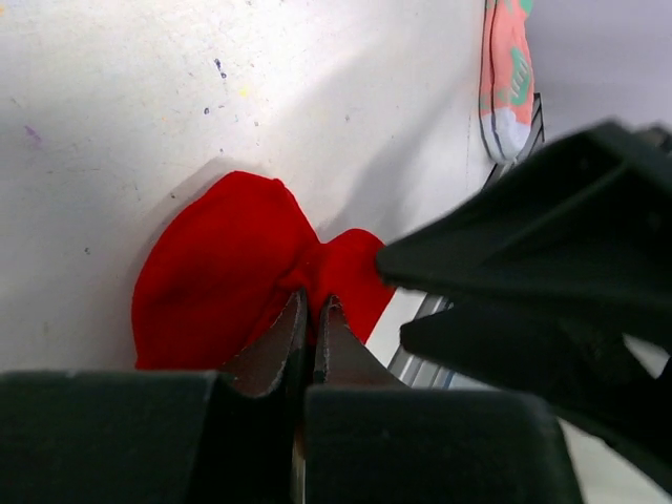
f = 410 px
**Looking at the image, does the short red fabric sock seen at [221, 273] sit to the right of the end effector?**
No.

